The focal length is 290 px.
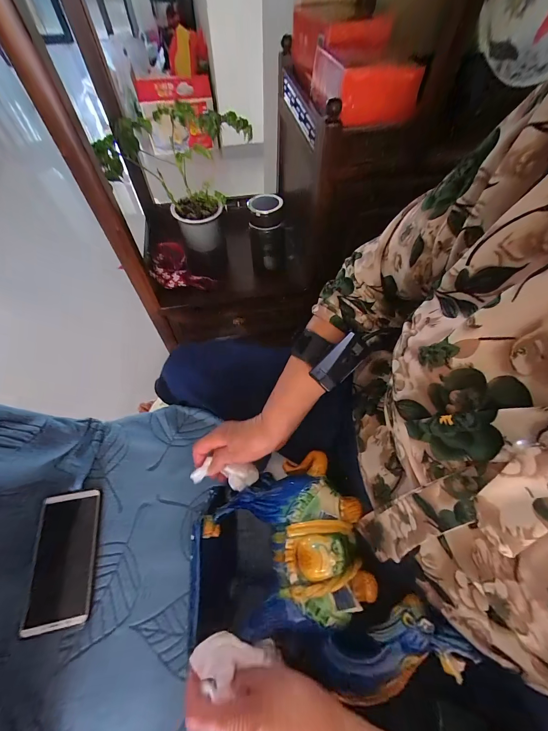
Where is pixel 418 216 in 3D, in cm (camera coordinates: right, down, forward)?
(13.1, -13.6, 26.3)

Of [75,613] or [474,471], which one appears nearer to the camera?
[474,471]

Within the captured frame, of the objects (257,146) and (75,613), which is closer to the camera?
(75,613)

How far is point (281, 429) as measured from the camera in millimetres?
347

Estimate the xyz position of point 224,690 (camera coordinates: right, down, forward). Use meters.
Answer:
(-0.045, 0.297, 0.264)

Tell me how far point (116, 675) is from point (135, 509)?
0.172 m

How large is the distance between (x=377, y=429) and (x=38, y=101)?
0.532 meters

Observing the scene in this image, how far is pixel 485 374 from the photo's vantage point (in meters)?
0.183

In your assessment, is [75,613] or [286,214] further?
[286,214]

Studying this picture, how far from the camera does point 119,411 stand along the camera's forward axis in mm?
913

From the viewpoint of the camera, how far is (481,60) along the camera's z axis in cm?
52.8

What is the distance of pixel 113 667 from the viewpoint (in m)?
0.335

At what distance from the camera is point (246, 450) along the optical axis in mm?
340

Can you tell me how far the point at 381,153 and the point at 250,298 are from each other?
1.243ft

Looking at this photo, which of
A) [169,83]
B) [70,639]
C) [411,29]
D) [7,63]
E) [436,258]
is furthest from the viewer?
[169,83]

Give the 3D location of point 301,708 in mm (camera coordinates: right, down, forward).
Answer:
(21, 270, 227)

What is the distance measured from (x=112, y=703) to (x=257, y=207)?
769mm

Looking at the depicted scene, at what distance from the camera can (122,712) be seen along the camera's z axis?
31.7 cm

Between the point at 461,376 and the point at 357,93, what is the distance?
441 mm

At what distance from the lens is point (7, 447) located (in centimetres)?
34.0

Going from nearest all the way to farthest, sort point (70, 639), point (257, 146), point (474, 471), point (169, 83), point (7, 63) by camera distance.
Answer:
1. point (474, 471)
2. point (7, 63)
3. point (70, 639)
4. point (169, 83)
5. point (257, 146)

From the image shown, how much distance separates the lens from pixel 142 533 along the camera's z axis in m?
0.404

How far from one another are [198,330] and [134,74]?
207.1 centimetres
